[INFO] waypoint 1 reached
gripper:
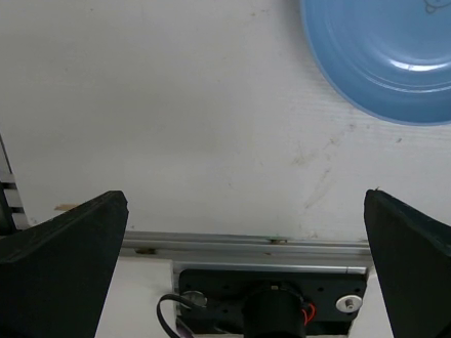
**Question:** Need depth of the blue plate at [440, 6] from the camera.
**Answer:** Roughly 259 mm.

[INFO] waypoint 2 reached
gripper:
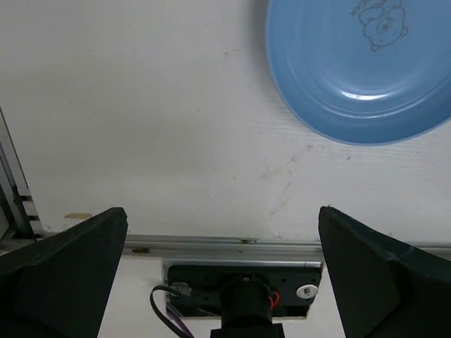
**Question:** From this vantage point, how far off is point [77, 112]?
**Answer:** Roughly 296 mm.

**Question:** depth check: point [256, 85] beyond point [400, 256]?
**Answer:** Yes.

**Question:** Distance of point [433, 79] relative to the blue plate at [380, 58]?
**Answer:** Roughly 53 mm.

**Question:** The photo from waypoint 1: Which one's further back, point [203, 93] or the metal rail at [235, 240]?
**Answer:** The metal rail at [235, 240].

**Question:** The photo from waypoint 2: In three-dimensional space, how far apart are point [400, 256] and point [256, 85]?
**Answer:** Roughly 223 mm.

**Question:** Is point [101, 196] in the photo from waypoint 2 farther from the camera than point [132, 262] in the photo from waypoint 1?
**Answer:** No.

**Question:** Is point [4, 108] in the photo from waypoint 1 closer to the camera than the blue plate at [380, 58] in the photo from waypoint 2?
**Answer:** No.

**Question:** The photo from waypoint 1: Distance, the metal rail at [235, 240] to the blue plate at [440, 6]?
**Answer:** Roughly 267 mm.

